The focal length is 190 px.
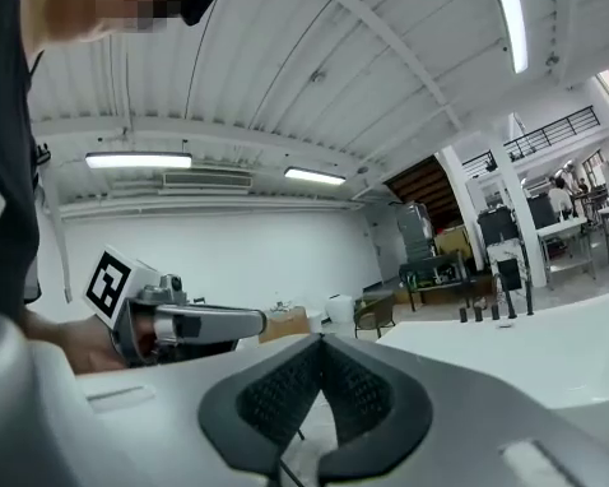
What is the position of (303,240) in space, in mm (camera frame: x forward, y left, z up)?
(4060, 15, 68)

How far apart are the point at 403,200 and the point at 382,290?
226.8 centimetres

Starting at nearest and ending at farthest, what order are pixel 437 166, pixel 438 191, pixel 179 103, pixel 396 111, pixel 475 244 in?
pixel 179 103, pixel 396 111, pixel 475 244, pixel 437 166, pixel 438 191

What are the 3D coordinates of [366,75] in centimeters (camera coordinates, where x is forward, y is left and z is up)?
(149.0, -58.1, 169.0)

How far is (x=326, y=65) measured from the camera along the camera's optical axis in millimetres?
1357

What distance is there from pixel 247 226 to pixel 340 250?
7.324ft

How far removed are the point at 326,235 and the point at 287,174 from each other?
6.988 ft

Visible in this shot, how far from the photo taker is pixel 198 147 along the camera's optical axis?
2.07 meters

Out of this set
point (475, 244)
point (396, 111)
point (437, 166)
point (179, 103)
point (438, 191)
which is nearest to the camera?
point (179, 103)

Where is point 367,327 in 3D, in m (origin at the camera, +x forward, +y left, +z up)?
(1.887, -0.664, -0.902)

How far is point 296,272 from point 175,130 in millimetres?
2997

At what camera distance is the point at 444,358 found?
667 millimetres

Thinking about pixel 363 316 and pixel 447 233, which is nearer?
pixel 363 316

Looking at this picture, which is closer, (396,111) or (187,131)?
(187,131)

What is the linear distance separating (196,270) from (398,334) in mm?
2936

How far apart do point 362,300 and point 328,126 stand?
11.425ft

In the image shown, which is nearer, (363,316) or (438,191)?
(363,316)

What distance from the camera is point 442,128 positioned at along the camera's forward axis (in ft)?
7.86

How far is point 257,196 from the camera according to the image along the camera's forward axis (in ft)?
10.57

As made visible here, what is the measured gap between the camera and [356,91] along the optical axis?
169.3 centimetres

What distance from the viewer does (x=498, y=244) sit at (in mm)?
1789

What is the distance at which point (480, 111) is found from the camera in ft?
6.07

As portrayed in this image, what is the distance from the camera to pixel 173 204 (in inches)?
99.92
